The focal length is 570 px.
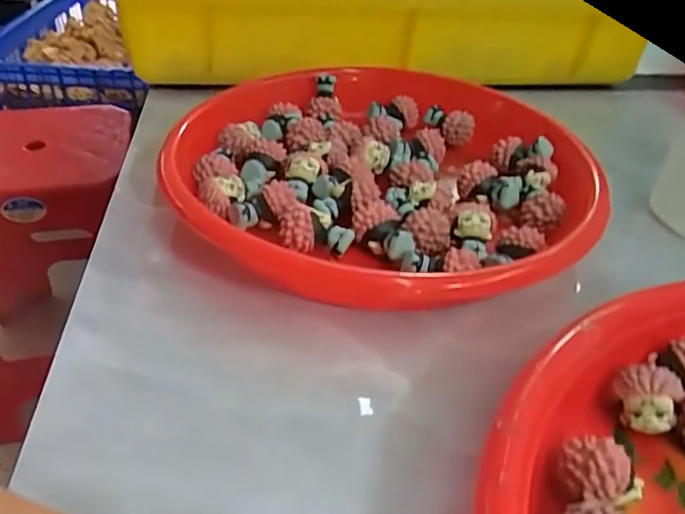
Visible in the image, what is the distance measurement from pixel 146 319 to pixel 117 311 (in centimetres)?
1.2

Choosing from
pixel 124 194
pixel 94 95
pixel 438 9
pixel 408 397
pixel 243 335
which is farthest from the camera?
pixel 94 95

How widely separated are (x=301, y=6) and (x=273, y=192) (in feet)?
0.471

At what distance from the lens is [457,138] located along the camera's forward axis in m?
0.323

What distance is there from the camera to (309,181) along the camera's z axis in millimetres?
264

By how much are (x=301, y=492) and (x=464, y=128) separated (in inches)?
8.82

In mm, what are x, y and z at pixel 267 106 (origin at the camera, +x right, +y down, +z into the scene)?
(-41, -82, 311)

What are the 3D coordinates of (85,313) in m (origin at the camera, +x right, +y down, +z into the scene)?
(-0.096, 0.021, 0.214)

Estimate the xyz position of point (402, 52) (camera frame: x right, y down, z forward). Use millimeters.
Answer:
(42, -145, 407)

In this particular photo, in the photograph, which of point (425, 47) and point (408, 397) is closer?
point (408, 397)

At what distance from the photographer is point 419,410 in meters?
0.184

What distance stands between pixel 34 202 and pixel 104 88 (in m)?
0.663

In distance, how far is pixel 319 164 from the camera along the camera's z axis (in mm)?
267

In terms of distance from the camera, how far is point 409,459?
6.74 inches

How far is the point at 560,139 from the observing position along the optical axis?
28.8cm

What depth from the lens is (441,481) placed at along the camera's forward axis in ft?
0.545

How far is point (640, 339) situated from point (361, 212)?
0.368 ft

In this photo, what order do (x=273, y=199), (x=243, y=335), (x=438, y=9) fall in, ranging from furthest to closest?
(x=438, y=9)
(x=273, y=199)
(x=243, y=335)

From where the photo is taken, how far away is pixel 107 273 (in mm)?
231

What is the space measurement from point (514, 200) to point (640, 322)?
0.091 m

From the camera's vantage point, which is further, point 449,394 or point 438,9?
point 438,9

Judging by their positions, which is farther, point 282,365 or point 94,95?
point 94,95

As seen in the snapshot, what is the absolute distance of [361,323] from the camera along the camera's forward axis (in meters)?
0.215
